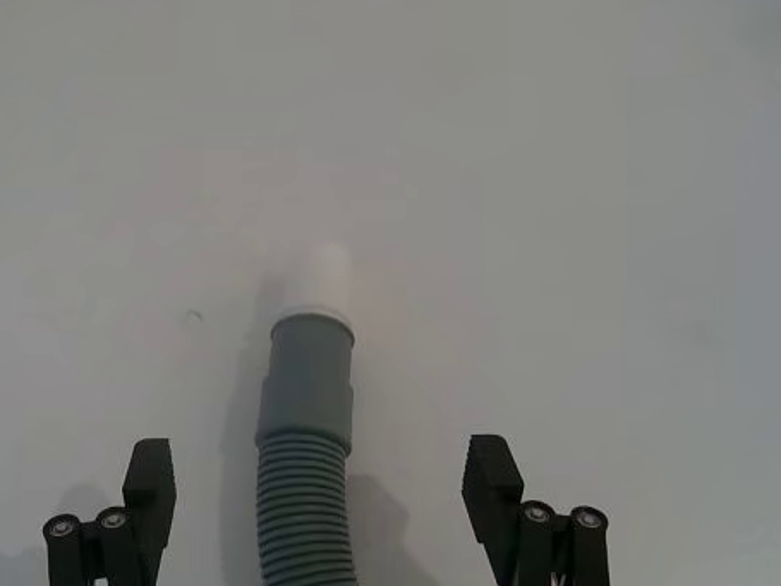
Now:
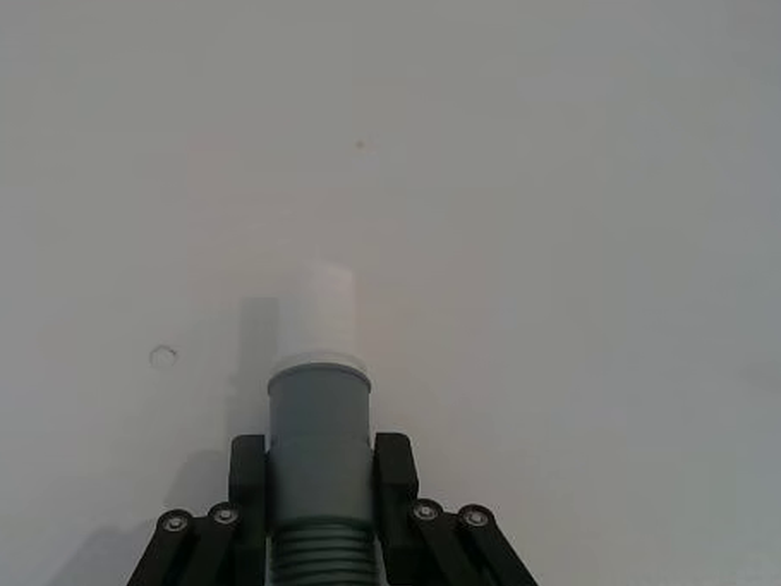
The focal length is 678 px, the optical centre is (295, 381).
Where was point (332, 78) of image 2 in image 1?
[336, 100]
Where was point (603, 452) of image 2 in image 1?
[553, 396]
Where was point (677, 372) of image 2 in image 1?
[622, 332]
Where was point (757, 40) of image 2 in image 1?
[710, 57]
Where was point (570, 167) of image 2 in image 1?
[538, 167]
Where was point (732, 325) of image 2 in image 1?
[672, 294]
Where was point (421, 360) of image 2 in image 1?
[402, 323]
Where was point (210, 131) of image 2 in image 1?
[234, 145]
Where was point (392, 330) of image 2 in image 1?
[379, 300]
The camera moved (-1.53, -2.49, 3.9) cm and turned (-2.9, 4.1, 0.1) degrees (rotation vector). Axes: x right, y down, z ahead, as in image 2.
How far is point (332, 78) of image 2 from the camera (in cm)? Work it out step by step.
Same point in image 1: (336, 100)
Lens distortion: small
With the camera's turn undone = (336, 100) rotated by (2.9, -4.1, -0.1) degrees = (287, 59)
Shift in x = 287 − 332 = -45 px
Pixels from centre = 287 − 295 = -8 px
Depth = (focal length × move right − pixels from centre × move ahead) ÷ shift = (678 × (-1.53) − (-8) × 3.9) ÷ (-45) = (-1037.34 − (-31.2)) ÷ (-45) = -1006.14 ÷ (-45) = 22.4 cm
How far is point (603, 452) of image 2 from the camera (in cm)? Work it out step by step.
Same point in image 1: (553, 396)
Lens distortion: small
With the camera's turn undone = (553, 396) rotated by (2.9, -4.1, -0.1) degrees = (499, 361)
Shift in x = 499 − 603 = -104 px
Pixels from centre = 499 − 295 = 204 px
Depth = (focal length × move right − pixels from centre × move ahead) ÷ shift = (678 × (-1.53) − 204 × 3.9) ÷ (-104) = (-1037.34 − 795.6) ÷ (-104) = -1832.94 ÷ (-104) = 17.6 cm
